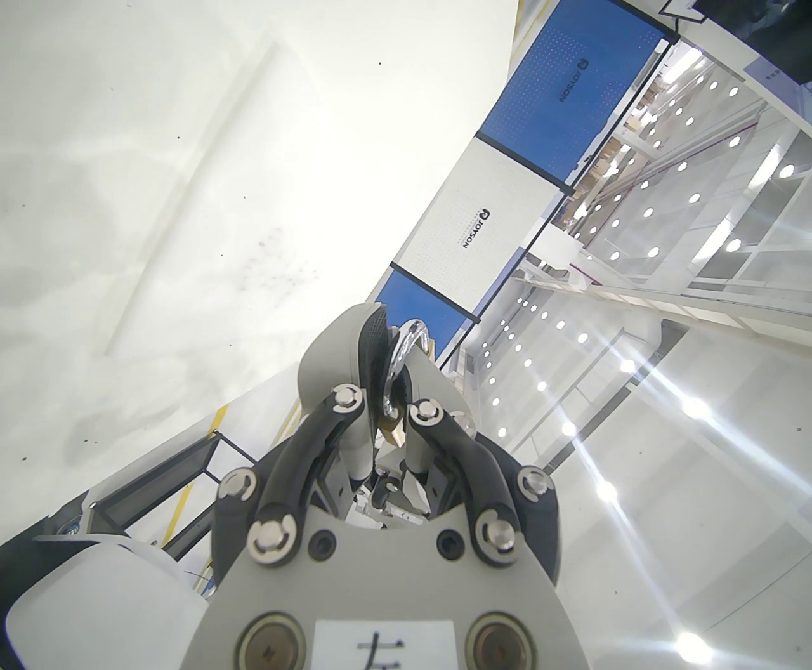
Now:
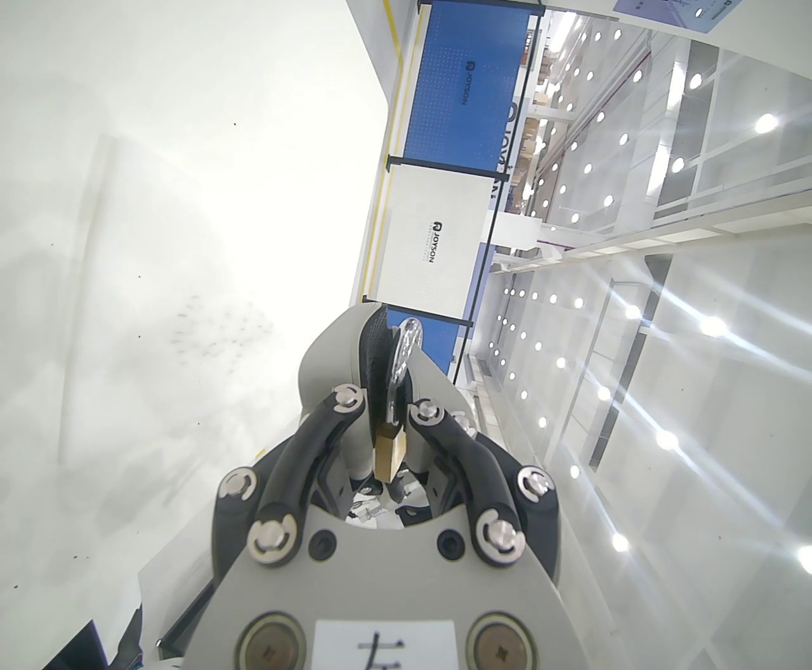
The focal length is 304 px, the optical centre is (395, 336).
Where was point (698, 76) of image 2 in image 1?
[791, 167]
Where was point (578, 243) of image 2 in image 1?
[607, 281]
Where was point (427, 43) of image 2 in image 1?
[549, 22]
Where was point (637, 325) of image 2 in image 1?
[627, 379]
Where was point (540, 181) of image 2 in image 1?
[597, 206]
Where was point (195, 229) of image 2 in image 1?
[306, 161]
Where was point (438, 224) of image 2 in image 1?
[485, 213]
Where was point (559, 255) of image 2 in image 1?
[585, 286]
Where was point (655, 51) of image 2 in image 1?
[762, 124]
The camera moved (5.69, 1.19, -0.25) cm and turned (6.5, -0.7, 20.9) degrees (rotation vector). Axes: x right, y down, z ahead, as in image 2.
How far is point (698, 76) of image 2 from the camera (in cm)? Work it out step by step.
Match in image 1: (791, 167)
Lens distortion: too large to triangulate
Depth by eye ≈ 478.9 cm
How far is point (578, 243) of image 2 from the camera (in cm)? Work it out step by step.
Match in image 1: (607, 281)
Lens distortion: small
Corrected for the turn = (607, 281) rotated by (-6.5, 0.7, -20.9) degrees = (580, 244)
Parallax in x = 580 - 578 = 2 px, too small to triangulate
Depth by eye ≈ 798.2 cm
